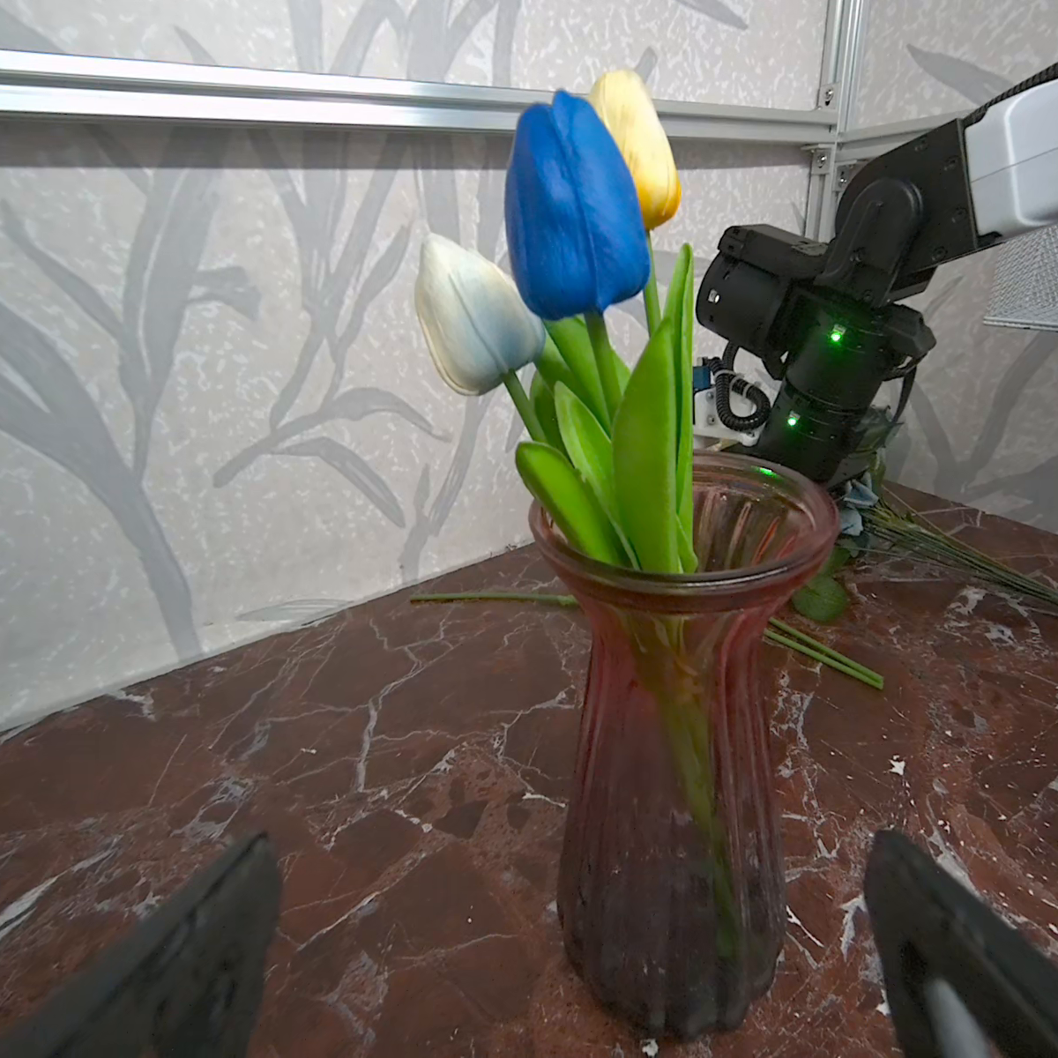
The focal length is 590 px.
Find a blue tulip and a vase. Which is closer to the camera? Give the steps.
Blue tulip: at (570, 196), depth ~ 11.8 cm
Vase: at (671, 879), depth ~ 22.1 cm
Comparison: 11.8 < 22.1
Closer to the camera: blue tulip
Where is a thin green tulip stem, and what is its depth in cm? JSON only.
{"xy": [600, 346], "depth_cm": 14.7}
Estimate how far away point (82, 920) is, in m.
0.311
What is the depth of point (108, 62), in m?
0.369
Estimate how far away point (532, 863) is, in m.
0.328
